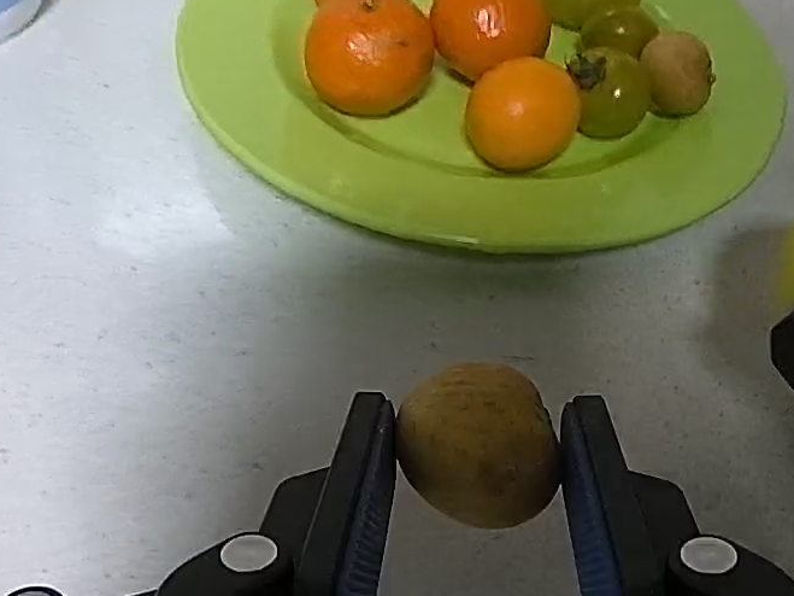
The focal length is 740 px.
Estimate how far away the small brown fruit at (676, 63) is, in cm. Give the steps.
Real size ≈ 3.0 cm
Edge pixels: (667, 29), (690, 114)
Size in pixels = √((690 − 667)² + (114 − 29)²) = 88 px
Distance = focal length × real size ÷ size in pixels = 740 × 3.0 ÷ 88 = 25.2 cm
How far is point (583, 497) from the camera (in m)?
0.094
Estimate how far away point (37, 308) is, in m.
0.179
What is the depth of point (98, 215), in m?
0.203
